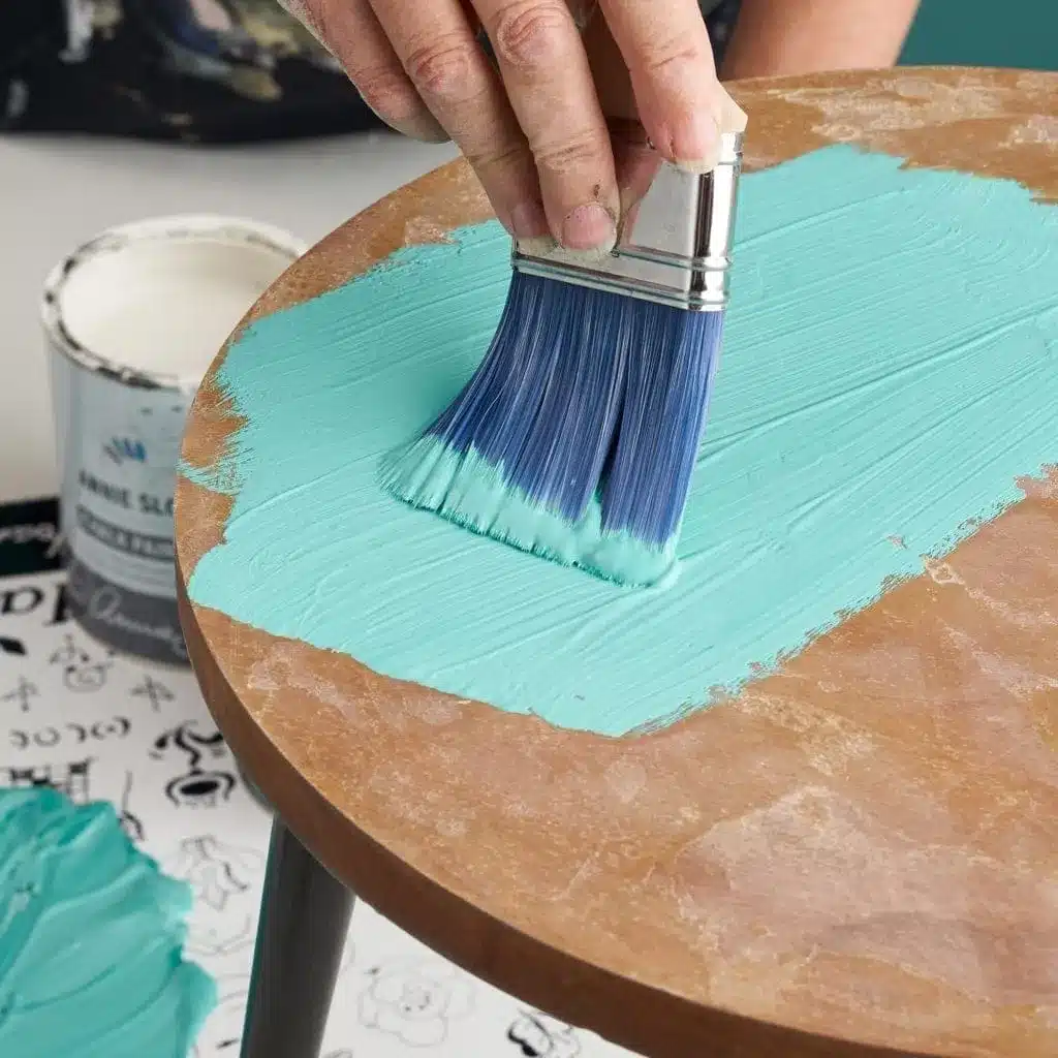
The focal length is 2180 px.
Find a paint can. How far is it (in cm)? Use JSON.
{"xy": [139, 402], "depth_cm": 72.5}
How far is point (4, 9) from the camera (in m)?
0.993
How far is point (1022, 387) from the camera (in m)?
0.582
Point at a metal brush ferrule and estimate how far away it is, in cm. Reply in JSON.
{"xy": [660, 240], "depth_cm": 52.0}
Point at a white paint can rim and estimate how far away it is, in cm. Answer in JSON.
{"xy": [133, 238], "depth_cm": 78.8}
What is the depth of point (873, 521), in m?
0.546
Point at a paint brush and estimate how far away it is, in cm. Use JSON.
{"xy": [591, 389], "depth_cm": 54.9}
